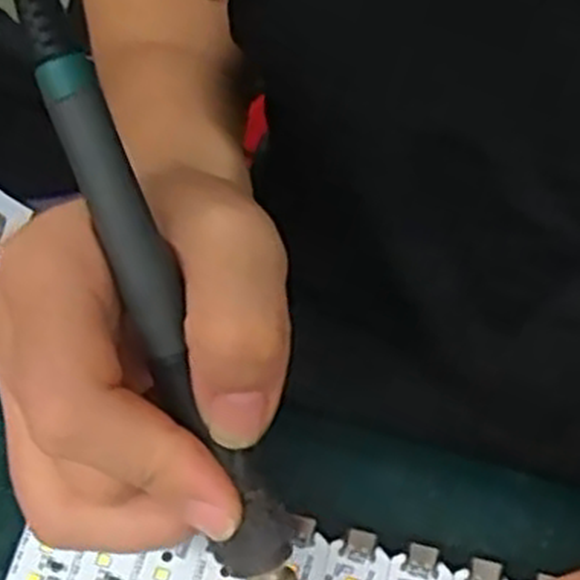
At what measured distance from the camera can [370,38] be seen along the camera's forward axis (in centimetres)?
26.9

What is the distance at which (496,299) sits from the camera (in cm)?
33.6

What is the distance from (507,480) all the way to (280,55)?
145 millimetres

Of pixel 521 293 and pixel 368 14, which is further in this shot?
pixel 521 293

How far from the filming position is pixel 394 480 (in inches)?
11.08

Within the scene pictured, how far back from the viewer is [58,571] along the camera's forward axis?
0.853 feet

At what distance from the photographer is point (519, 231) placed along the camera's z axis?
0.290 metres

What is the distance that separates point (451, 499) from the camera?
279 millimetres

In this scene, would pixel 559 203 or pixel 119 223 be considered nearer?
pixel 119 223

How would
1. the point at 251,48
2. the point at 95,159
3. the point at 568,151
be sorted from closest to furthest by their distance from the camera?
the point at 95,159 → the point at 568,151 → the point at 251,48

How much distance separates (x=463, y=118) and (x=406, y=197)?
1.43 inches

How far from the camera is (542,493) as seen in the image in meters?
0.282

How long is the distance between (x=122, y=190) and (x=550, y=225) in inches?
5.28

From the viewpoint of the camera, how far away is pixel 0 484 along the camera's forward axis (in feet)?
0.951

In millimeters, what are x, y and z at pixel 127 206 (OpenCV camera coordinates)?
(-36, -18, 210)

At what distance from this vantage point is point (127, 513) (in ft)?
0.706

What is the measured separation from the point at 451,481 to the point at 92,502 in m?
0.118

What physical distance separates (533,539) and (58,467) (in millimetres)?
140

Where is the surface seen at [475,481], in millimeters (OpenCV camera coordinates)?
(56, 58, 285)

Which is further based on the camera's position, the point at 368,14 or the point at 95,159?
the point at 368,14

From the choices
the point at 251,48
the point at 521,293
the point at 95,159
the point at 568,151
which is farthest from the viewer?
the point at 521,293

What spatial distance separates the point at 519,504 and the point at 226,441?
0.114 m

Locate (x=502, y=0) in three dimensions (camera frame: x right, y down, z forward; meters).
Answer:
(0.053, -0.072, 0.245)
